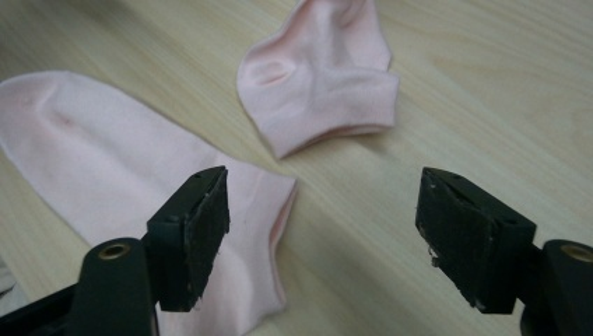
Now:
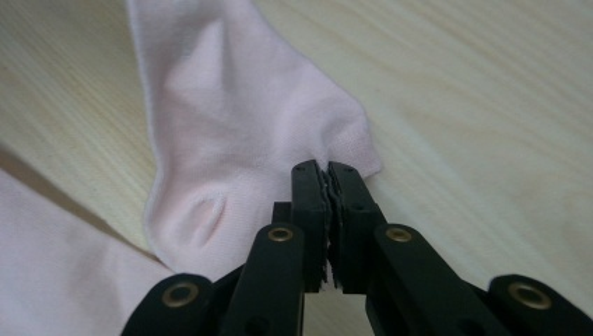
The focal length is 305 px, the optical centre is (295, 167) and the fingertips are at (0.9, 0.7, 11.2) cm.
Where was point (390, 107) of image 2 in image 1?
[421, 57]
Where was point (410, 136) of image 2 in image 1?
[438, 76]
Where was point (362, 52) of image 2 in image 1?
[396, 21]
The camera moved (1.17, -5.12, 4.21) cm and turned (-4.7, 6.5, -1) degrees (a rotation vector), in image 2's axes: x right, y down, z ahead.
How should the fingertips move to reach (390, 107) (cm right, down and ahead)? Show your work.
Same point in image 1: (421, 57)
Lens distortion: small
Corrected for the turn = (421, 57) rotated by (4.7, -6.5, 1) degrees = (388, 35)
Disparity in y = 35 − 107 = -72 px
Pixels from centre = 35 − 167 = -132 px
Depth = (focal length × move down − pixels from centre × move ahead) ÷ disparity = (305 × (-5.12) − (-132) × 4.21) ÷ (-72) = (-1561.6 − (-555.72)) ÷ (-72) = -1005.88 ÷ (-72) = 14.0 cm
Right of the camera = (x − centre x) × depth ÷ focal length = (390 − 295) × 14.0 ÷ 305 = 4.4 cm
Down from the camera = (y − centre y) × depth ÷ focal length = (107 − 167) × 14.0 ÷ 305 = -2.8 cm
Offset = (right, down, depth) − fingertips = (4.4, -2.8, 14.0) − (0.9, 0.7, 11.2) = (3.5, -3.5, 2.8) cm
Would closing now pinch that exact spot? no
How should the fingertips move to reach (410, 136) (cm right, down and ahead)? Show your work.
Same point in image 1: (438, 76)
Lens distortion: small
Corrected for the turn = (438, 76) rotated by (4.7, -6.5, 1) degrees = (403, 55)
Disparity in y = 55 − 136 = -81 px
Pixels from centre = 55 − 167 = -112 px
Depth = (focal length × move down − pixels from centre × move ahead) ÷ disparity = (305 × (-5.12) − (-112) × 4.21) ÷ (-81) = (-1561.6 − (-471.52)) ÷ (-81) = -1090.08 ÷ (-81) = 13.5 cm
Right of the camera = (x − centre x) × depth ÷ focal length = (410 − 295) × 13.5 ÷ 305 = 5.1 cm
Down from the camera = (y − centre y) × depth ÷ focal length = (136 − 167) × 13.5 ÷ 305 = -1.4 cm
Offset = (right, down, depth) − fingertips = (5.1, -1.4, 13.5) − (0.9, 0.7, 11.2) = (4.2, -2.1, 2.3) cm
Would closing now pinch that exact spot? no
